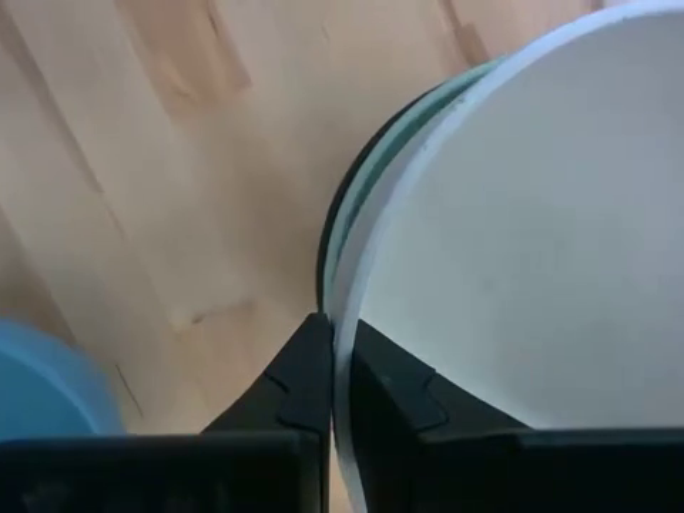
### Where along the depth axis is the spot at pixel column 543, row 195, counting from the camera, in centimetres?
12.3cm from the camera.

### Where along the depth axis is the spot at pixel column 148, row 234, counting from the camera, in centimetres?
21.9cm from the camera.

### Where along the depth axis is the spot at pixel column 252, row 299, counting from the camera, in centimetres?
23.2cm from the camera.

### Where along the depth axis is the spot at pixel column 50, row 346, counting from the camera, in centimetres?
17.2cm from the camera.

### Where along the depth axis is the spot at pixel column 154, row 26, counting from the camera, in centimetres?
20.7cm from the camera.

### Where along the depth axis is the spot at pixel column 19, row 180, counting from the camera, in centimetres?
20.6cm from the camera.

